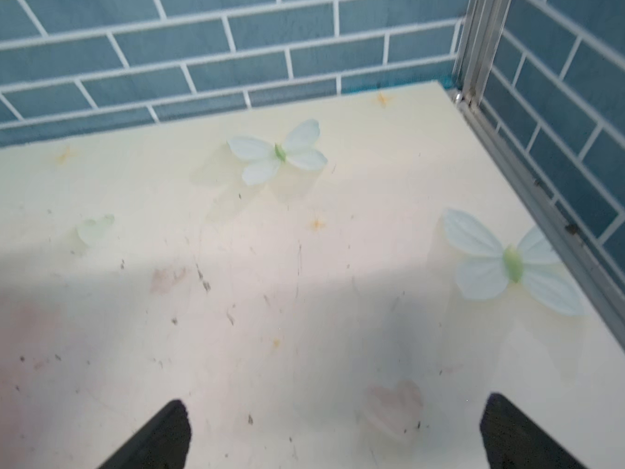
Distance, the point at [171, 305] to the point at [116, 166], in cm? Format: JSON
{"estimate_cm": 19.6}
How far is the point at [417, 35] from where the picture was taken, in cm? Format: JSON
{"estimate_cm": 34.9}
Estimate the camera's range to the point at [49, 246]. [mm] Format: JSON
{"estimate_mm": 299}
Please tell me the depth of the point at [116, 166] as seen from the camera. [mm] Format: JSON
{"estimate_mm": 358}
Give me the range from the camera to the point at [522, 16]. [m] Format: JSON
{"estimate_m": 0.330}
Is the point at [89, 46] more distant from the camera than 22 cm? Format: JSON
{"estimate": true}
